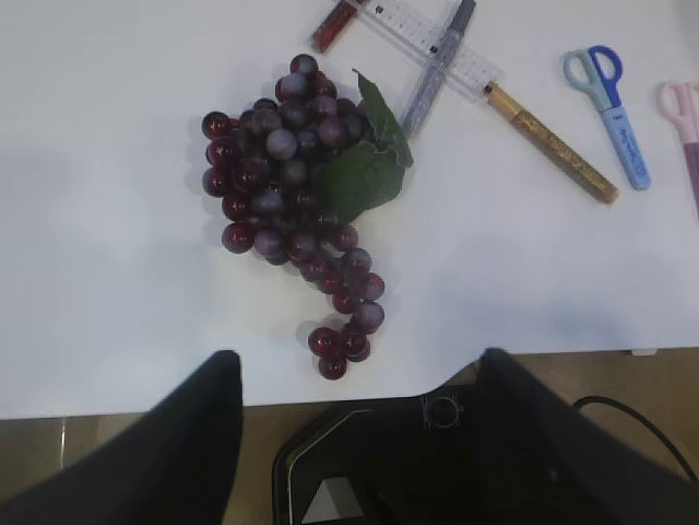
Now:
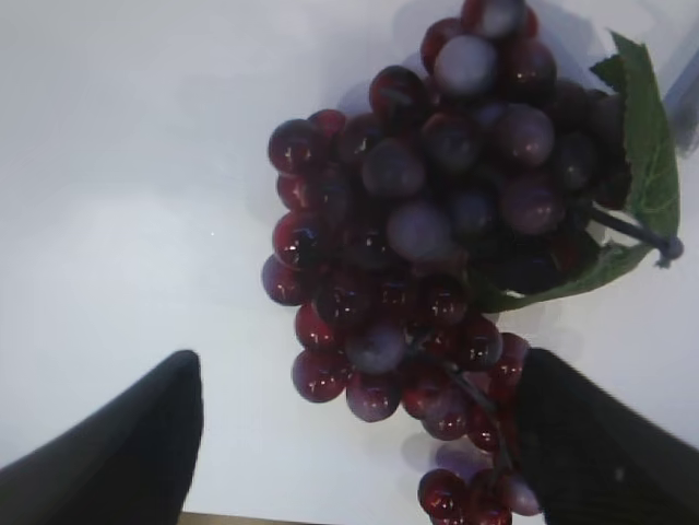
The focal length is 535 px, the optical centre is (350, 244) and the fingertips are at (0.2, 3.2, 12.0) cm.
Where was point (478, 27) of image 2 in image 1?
[298, 70]
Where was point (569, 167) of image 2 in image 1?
[350, 127]
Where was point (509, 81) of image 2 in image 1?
[315, 92]
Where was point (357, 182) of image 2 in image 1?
[249, 131]
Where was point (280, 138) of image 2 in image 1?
[209, 117]
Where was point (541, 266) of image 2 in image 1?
[343, 160]
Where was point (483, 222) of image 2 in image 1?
[313, 144]
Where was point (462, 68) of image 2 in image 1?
[293, 84]
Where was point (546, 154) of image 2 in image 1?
[335, 112]
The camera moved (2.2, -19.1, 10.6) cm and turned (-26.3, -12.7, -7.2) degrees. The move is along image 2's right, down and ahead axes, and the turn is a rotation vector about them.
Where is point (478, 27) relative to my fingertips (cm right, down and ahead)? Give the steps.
Same point in image 1: (298, 70)
Lens distortion: small
Without the rotation = (298, 70) rotated by (26.3, 12.7, 7.2) degrees = (471, -281)
Shift in y = -281 - 27 = -308 px
Pixels from centre = -281 - 244 = -525 px
Depth = (focal length × move down - pixels from centre × move ahead) / shift = (535 × (-19.1) - (-525) × 10.6) / (-308) = (-10218.5 - (-5565)) / (-308) = -4653.5 / (-308) = 15.1 cm
Right of the camera = (x - centre x) × depth / focal length = (478 - 350) × 15.1 / 535 = 3.6 cm
Down from the camera = (y - centre y) × depth / focal length = (27 - 244) × 15.1 / 535 = -6.1 cm
Offset = (right, down, depth) - fingertips = (3.6, -6.1, 15.1) - (0.2, 3.2, 12.0) = (3.4, -9.3, 3.1) cm
Is that point where the fingertips would close? no
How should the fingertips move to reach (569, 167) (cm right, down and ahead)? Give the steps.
Same point in image 1: (350, 127)
Lens distortion: small
Without the rotation = (350, 127) rotated by (26.3, 12.7, 7.2) degrees = (526, -184)
Shift in y = -184 - 167 = -351 px
Pixels from centre = -184 - 244 = -428 px
Depth = (focal length × move down - pixels from centre × move ahead) / shift = (535 × (-19.1) - (-428) × 10.6) / (-351) = (-10218.5 - (-4536.8)) / (-351) = -5681.7 / (-351) = 16.2 cm
Right of the camera = (x - centre x) × depth / focal length = (569 - 350) × 16.2 / 535 = 6.6 cm
Down from the camera = (y - centre y) × depth / focal length = (167 - 244) × 16.2 / 535 = -2.3 cm
Offset = (right, down, depth) - fingertips = (6.6, -2.3, 16.2) - (0.2, 3.2, 12.0) = (6.4, -5.5, 4.2) cm
Is that point where the fingertips would close? no
